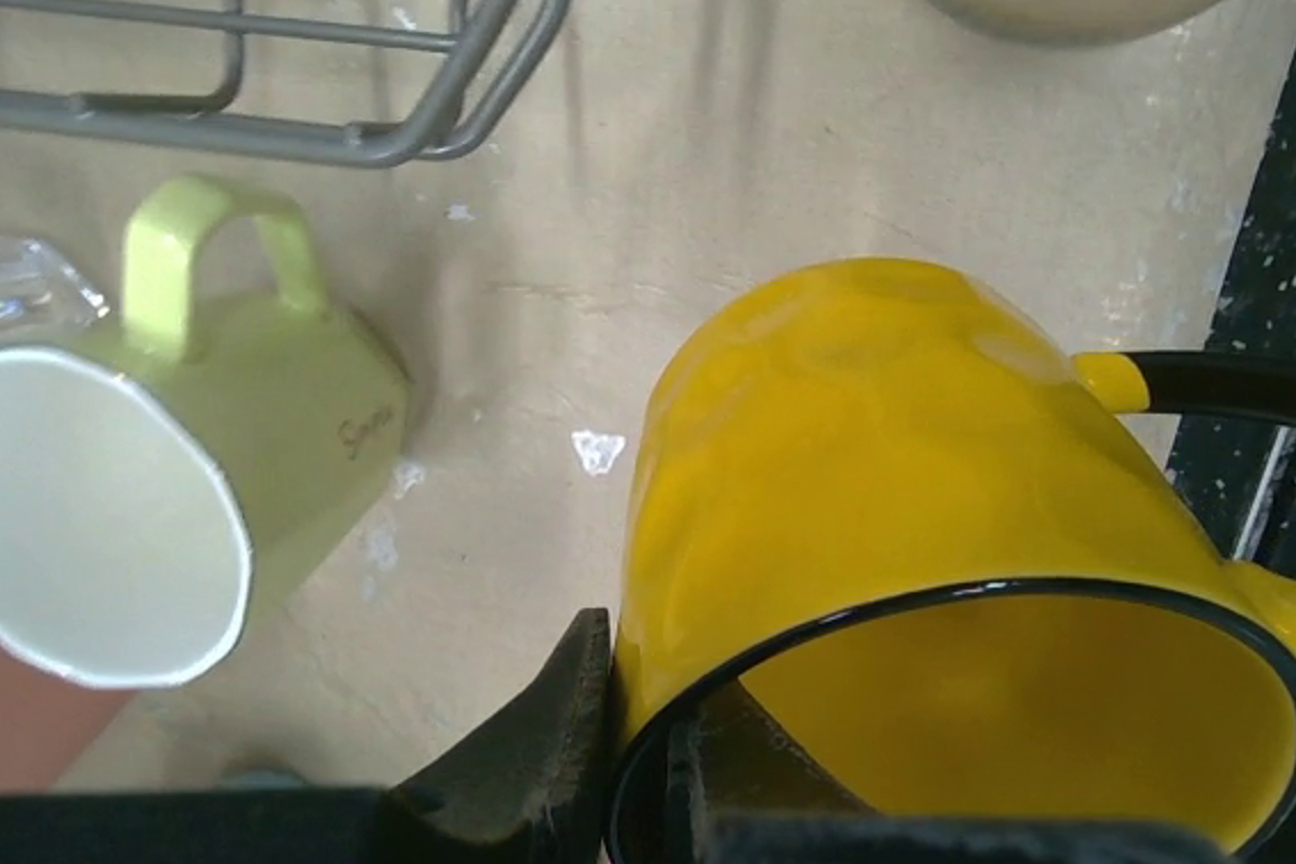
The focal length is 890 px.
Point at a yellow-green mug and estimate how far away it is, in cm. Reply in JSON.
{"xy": [179, 394], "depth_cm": 18.5}
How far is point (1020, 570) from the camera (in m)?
0.084
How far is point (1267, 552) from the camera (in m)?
0.284
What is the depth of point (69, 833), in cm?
3.2
